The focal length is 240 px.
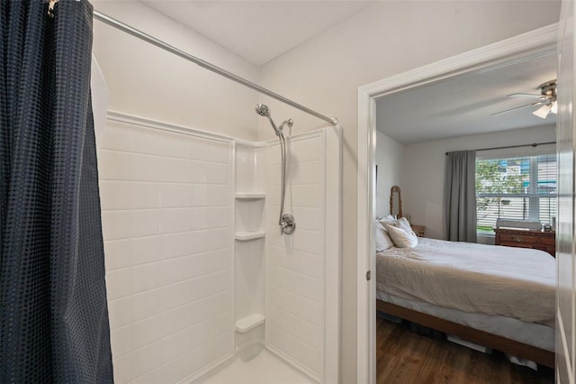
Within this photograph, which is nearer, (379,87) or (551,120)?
(379,87)

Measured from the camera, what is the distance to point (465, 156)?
457 cm

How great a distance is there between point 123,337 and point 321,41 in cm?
199

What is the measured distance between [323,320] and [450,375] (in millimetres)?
1364

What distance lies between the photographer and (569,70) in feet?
1.70

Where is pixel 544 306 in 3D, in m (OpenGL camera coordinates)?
(1.93, -0.86, -1.84)

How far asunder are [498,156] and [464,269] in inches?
127

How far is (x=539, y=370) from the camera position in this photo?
6.51 feet

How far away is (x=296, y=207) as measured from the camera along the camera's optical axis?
1609 mm

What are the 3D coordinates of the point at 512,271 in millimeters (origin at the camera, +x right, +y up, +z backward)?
(2034, -721, -2219)

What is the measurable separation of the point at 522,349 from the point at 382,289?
3.64ft

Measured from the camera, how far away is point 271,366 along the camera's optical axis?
1.68 metres

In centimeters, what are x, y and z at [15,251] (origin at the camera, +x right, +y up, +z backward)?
(-53, -11, -48)

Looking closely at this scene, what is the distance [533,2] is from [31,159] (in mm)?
1618

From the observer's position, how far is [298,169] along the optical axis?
62.9 inches

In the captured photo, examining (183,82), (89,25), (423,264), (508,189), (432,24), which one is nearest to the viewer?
(89,25)

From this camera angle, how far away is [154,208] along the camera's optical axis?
4.37 feet

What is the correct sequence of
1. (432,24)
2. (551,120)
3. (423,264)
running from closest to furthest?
(432,24) → (423,264) → (551,120)

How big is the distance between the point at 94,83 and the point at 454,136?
18.0 feet

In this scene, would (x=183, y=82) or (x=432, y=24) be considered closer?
(x=432, y=24)

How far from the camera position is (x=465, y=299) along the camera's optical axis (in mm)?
2146

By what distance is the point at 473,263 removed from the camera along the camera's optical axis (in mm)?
2482
